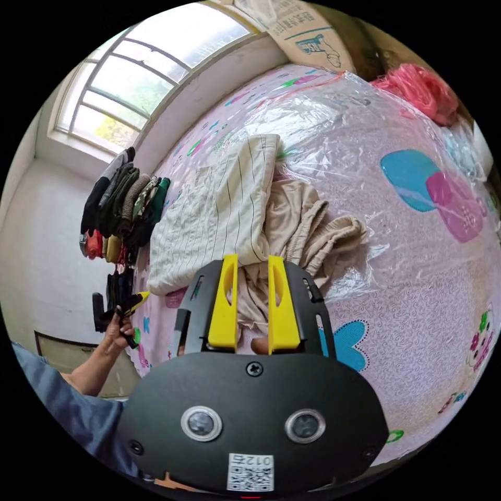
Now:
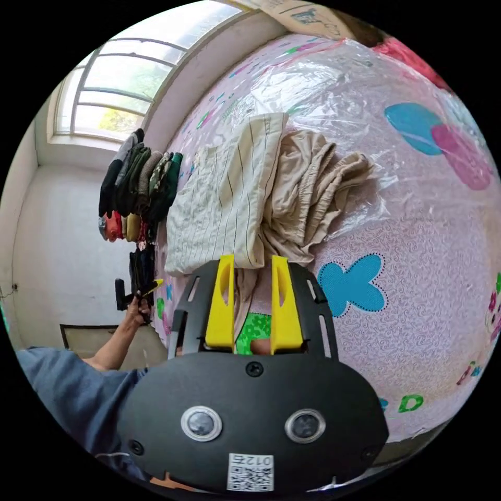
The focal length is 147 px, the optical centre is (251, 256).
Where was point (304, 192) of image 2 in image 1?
[292, 256]
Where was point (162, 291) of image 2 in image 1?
[139, 321]
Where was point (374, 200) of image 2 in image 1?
[363, 268]
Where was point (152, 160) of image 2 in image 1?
[139, 184]
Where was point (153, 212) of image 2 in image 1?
[134, 237]
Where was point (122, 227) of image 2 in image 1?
[103, 247]
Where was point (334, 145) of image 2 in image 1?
[327, 203]
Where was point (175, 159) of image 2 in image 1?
[162, 185]
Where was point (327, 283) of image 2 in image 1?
hidden
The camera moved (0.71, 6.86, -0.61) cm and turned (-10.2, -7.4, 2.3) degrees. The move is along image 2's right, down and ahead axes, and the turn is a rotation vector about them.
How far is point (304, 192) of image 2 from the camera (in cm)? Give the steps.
In image 1: (292, 256)
Lens distortion: too large to triangulate
Depth by eye ≈ 24.6 cm
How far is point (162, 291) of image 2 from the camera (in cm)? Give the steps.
In image 1: (139, 321)
Lens distortion: too large to triangulate
Depth by eye ≈ 91.8 cm
